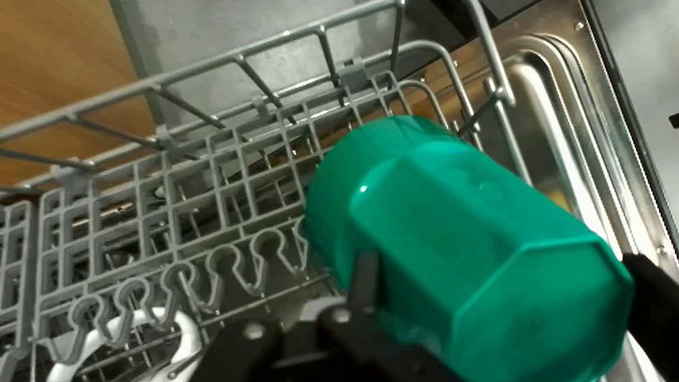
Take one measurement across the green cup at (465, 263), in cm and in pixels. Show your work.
Real size ≈ 13.1 cm
Edges: (320, 163), (612, 364)
Apparent size = √((612 − 320)² + (364 − 163)²) = 354 px
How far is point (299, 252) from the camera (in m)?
0.21
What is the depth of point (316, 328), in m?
0.11
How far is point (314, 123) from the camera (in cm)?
24.4
